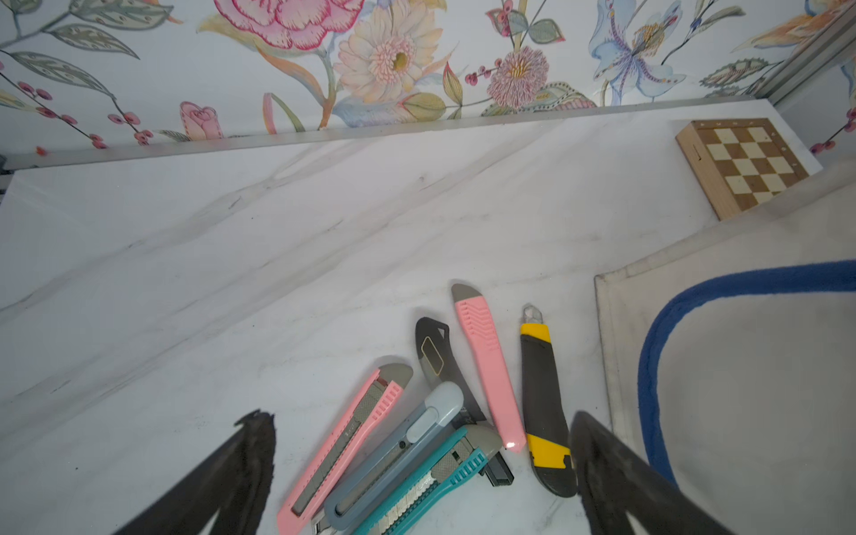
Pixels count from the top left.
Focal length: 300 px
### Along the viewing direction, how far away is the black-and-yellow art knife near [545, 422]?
~0.283 metres.

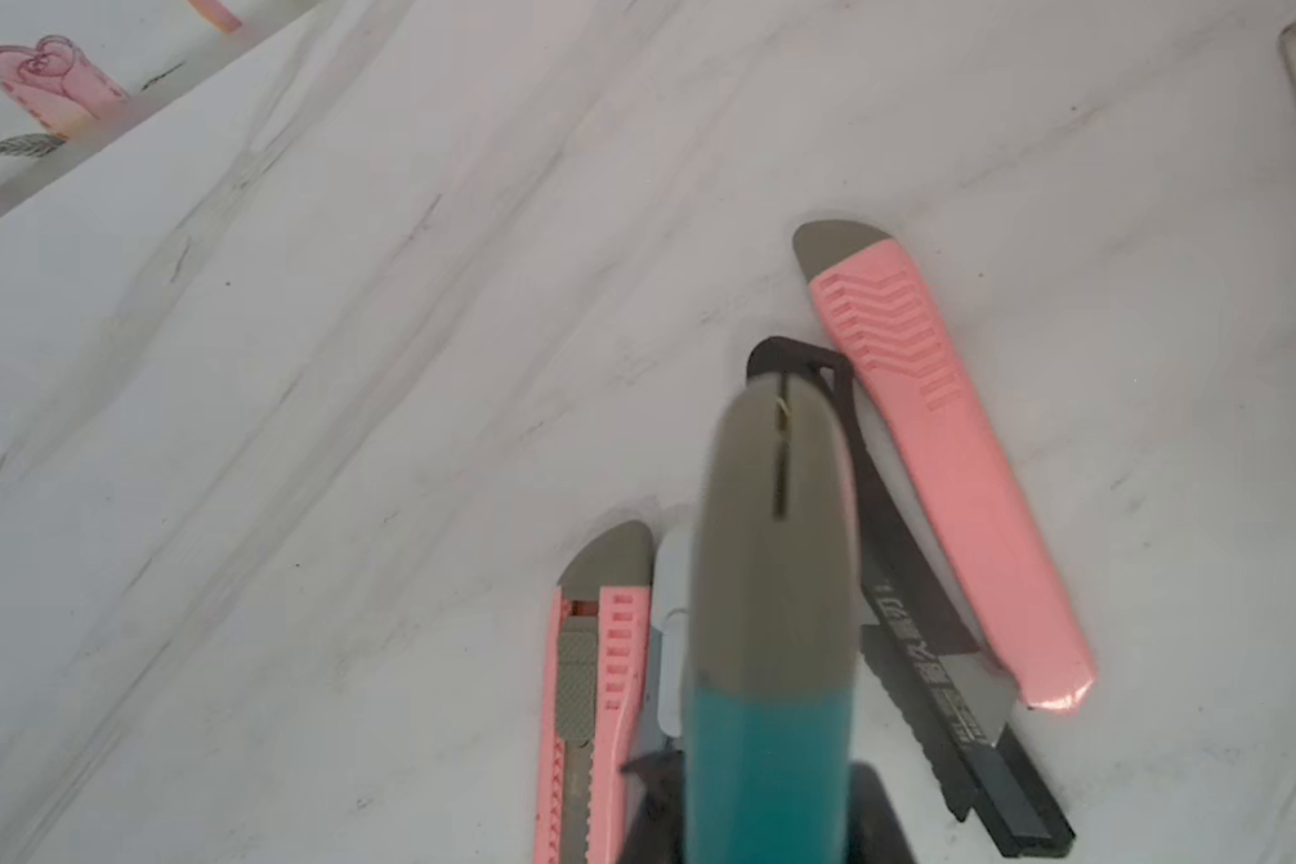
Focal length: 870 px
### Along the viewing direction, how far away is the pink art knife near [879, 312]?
~0.277 metres.

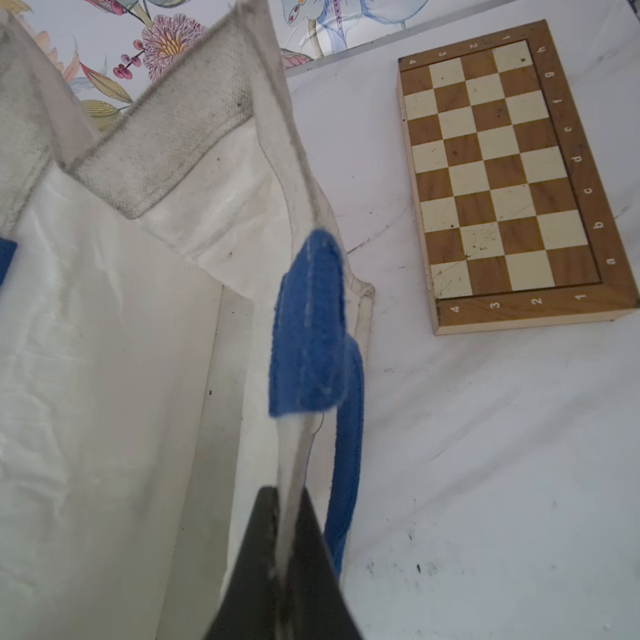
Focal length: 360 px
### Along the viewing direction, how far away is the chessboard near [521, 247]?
~0.258 metres.

